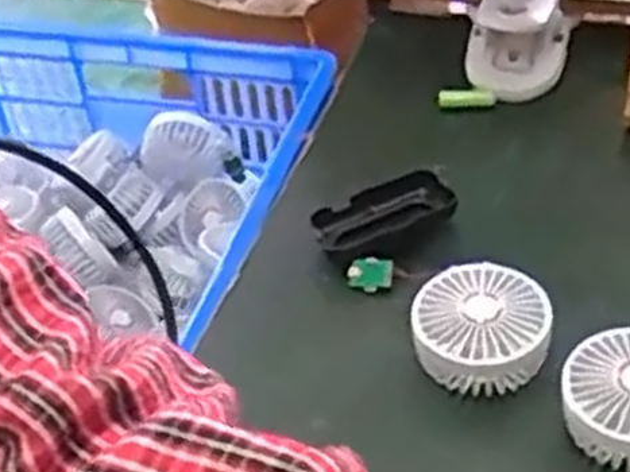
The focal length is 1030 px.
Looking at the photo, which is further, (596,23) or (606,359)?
(596,23)

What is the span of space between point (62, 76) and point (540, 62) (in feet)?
1.70

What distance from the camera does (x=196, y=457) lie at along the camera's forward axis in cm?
25.8

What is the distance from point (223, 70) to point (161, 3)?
432 millimetres

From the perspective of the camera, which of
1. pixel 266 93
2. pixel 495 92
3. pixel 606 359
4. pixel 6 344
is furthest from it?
pixel 266 93

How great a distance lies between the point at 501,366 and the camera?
65.1 cm

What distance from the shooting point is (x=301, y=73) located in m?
1.05

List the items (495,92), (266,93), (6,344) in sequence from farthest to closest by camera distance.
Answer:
1. (266,93)
2. (495,92)
3. (6,344)

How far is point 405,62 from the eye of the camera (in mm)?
1170

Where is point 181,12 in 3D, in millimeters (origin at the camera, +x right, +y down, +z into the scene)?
(-184, -308, 1429)

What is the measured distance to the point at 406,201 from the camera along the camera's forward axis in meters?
0.78

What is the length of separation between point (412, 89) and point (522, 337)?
0.58 m

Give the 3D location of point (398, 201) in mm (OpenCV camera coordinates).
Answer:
(63, -26, 778)

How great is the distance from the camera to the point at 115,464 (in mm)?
259

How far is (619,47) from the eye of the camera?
93.9cm

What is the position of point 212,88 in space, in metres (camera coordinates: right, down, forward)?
(-0.108, -0.157, 1.096)

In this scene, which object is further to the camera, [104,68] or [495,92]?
[104,68]

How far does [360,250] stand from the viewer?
75.8 cm

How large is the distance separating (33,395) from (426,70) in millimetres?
922

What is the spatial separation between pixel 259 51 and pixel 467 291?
48.7 centimetres

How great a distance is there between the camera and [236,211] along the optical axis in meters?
1.11

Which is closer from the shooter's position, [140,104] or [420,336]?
[420,336]
